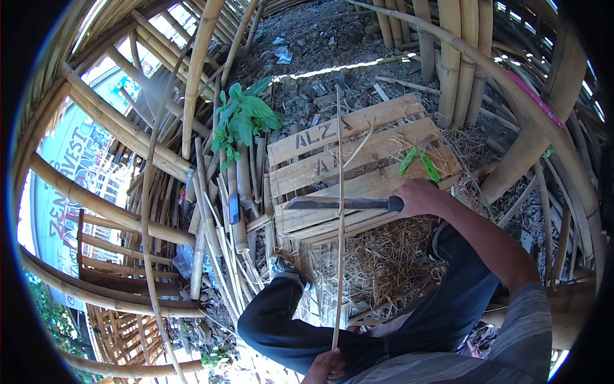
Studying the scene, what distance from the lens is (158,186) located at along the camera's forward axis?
1215mm

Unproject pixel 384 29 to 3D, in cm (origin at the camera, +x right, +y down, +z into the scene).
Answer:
(56.9, -129.0, 112.1)

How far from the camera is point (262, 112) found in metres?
1.04

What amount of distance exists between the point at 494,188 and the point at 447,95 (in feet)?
1.53

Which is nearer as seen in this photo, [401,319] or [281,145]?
[401,319]

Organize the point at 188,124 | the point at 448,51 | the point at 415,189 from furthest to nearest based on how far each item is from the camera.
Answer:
the point at 188,124
the point at 448,51
the point at 415,189

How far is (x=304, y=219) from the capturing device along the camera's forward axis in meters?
0.57

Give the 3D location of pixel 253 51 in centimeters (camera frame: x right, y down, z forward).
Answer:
(-83.7, -189.3, 214.2)

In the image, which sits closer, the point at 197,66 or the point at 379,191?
the point at 379,191

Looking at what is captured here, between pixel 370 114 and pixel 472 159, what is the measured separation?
0.63 meters

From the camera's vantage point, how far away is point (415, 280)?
2.368 feet

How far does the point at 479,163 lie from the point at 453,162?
50.0 cm

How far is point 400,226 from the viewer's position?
0.78m

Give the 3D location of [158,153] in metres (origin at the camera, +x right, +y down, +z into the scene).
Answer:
(-1.077, -0.240, 1.026)

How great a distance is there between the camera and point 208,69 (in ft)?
5.67

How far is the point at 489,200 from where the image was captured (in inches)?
23.25

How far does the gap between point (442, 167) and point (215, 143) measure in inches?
50.52

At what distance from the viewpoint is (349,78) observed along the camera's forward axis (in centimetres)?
130.6

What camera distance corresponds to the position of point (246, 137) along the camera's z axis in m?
1.09

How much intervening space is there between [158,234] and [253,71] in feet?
5.96

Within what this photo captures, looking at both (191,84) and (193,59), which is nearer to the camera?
(193,59)

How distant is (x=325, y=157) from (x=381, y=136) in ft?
0.63

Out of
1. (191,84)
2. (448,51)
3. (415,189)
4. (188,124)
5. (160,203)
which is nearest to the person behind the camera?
(415,189)
